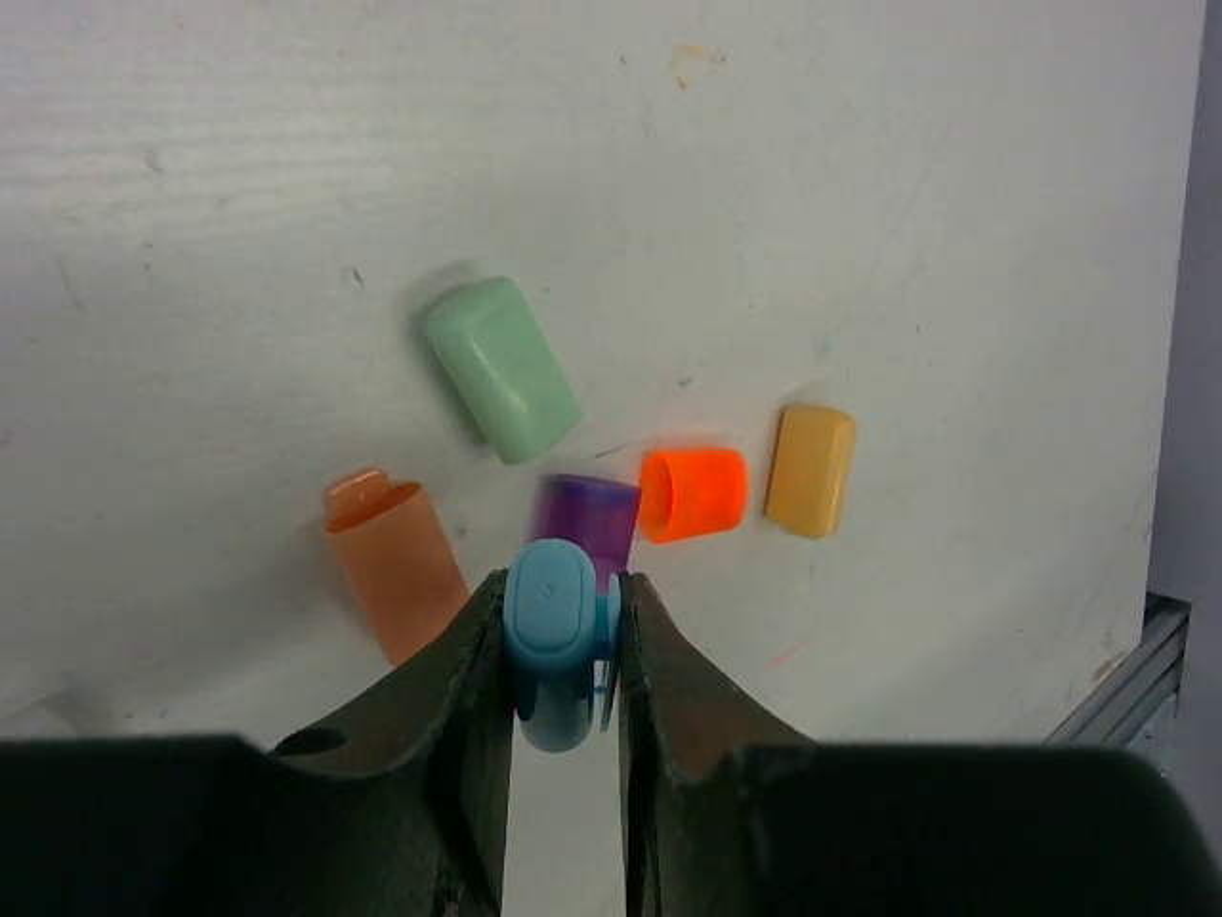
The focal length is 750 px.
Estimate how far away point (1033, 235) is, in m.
0.322
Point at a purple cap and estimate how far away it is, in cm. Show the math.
Pixel: (583, 511)
Edge pixels: (537, 522), (631, 541)
Apparent size = √((631 − 537)² + (541 − 522)²) = 96 px
Actual size ≈ 2.6 cm
Distance from the camera = focal length × actual size / apparent size = 750 × 2.6 / 96 = 20.3 cm
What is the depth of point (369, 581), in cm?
16.0
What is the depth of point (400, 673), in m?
0.095
